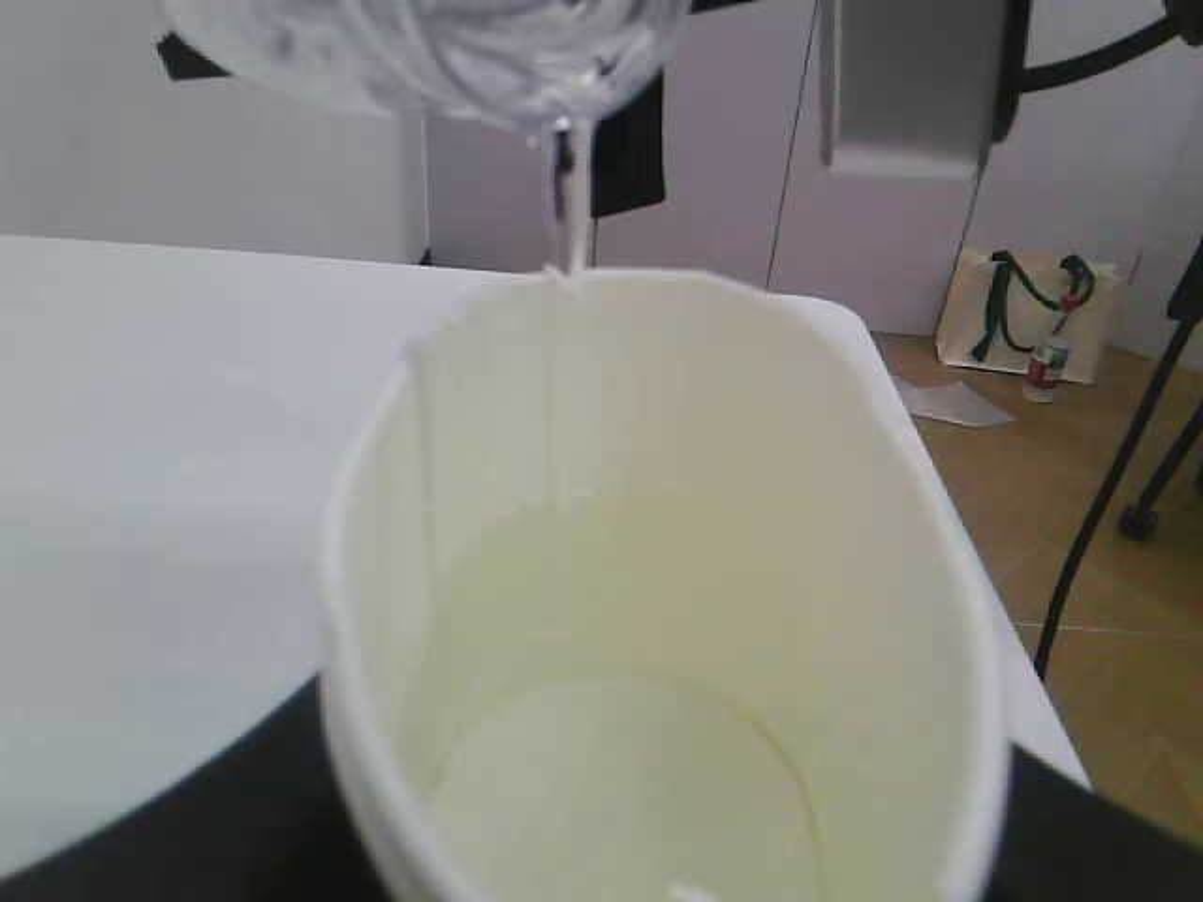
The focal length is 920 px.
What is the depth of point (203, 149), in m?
0.979
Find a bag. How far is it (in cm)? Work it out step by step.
Position in the image: (1008, 301)
Edge pixels: (1020, 372), (1035, 259)
Size in the image = √((1035 − 1020)² + (372 − 259)²) = 114 px
Actual size ≈ 24.8 cm
Distance = focal length × actual size ÷ size in the image = 920 × 24.8 ÷ 114 = 200.1 cm
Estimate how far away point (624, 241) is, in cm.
194.2
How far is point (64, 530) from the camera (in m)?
0.291
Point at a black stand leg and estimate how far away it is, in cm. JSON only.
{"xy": [1100, 502], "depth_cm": 47.5}
